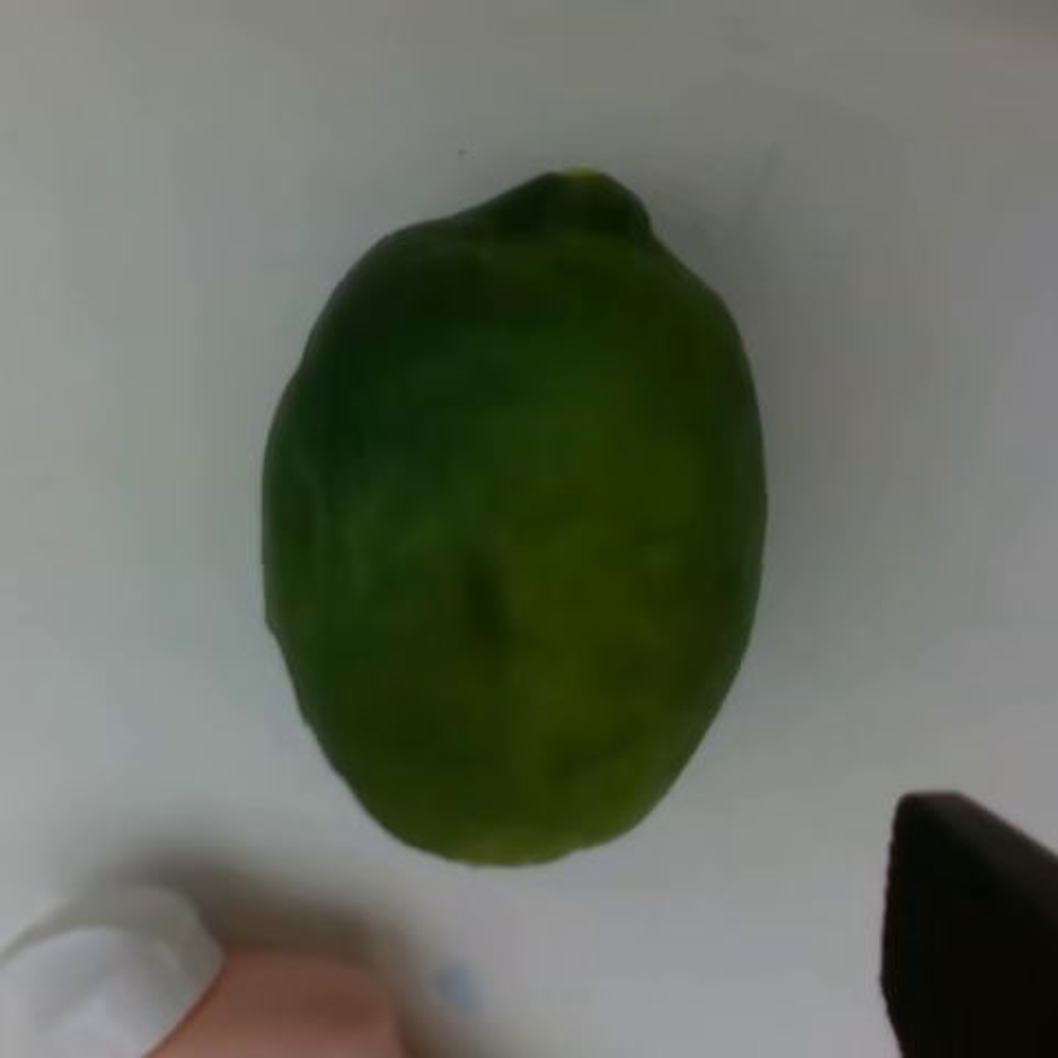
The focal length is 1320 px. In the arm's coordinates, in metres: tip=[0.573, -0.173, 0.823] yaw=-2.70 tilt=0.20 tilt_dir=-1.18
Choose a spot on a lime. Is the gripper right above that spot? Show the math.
Lime: pixel (521, 516)
Spot straight below the gripper: (420, 716)
Gap right in the picture ≈ 0.012 m
Gap up in the picture ≈ 0.025 m
Picture right, in the arm's axes = (cos(yaw), sin(yaw)) = (cos(-2.70), sin(-2.70)) = (-0.904, -0.427)
Picture up, in the arm's axes = (-sin(yaw), cos(yaw)) = (0.427, -0.904)
Move = gap right * picture right + gap up * picture up = 0.012 * (-0.904, -0.427) + 0.025 * (0.427, -0.904) = (0.000, -0.028) m
Goal = tip + move = (0.573, -0.173) + (0.000, -0.028) = (0.573, -0.201) m
Distance to move = sqrt(0.000^2 + (-0.028)^2) = 0.028 m
Lined up (within 0.02 m)? 0.028 >= 0.02, so no
